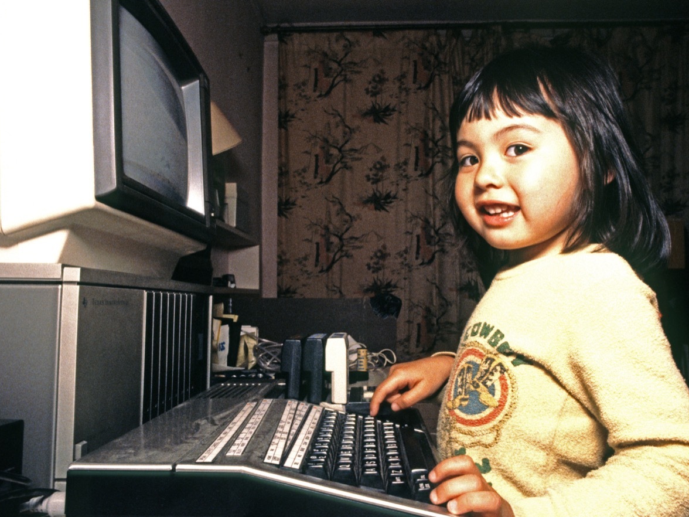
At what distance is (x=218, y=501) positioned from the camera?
0.43 metres

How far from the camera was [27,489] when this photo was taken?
48 centimetres

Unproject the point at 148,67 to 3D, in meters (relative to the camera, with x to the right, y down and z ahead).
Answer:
(-0.30, -0.29, 0.78)

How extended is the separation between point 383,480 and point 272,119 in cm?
312

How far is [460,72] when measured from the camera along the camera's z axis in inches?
130

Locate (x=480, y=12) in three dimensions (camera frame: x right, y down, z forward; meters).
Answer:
(0.85, -1.55, 3.19)

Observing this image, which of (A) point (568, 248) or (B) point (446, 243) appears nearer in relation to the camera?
(A) point (568, 248)

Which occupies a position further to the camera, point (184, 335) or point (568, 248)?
point (184, 335)

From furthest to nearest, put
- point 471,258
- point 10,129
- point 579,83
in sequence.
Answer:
point 471,258, point 579,83, point 10,129

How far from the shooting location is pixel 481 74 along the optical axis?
0.80 metres

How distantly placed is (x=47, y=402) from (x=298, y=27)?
128 inches

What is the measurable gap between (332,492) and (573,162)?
0.54 metres

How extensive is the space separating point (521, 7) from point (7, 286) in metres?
3.40

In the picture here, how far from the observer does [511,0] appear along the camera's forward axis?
3087 millimetres

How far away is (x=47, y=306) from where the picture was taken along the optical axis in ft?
1.81

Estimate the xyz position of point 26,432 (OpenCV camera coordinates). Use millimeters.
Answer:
(-336, 184, 539)

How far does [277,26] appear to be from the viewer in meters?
3.33

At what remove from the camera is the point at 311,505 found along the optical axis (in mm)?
417

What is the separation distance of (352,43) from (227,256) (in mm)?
1762

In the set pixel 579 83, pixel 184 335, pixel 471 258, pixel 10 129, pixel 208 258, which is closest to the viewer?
pixel 10 129

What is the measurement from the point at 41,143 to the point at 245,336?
100 cm

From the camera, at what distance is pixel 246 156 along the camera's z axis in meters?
2.77
